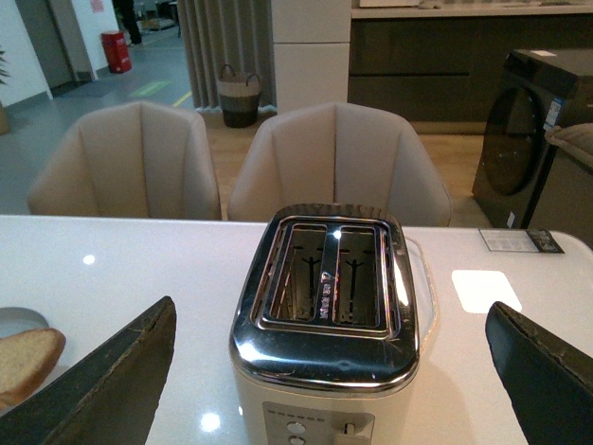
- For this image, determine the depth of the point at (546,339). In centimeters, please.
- 8.1 centimeters
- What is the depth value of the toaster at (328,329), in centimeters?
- 30.0 centimeters
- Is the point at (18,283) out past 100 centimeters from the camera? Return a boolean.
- false
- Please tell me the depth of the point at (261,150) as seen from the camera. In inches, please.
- 34.1 inches
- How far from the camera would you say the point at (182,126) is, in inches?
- 37.0 inches
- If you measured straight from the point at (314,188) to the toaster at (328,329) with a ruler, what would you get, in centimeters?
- 64.3 centimeters
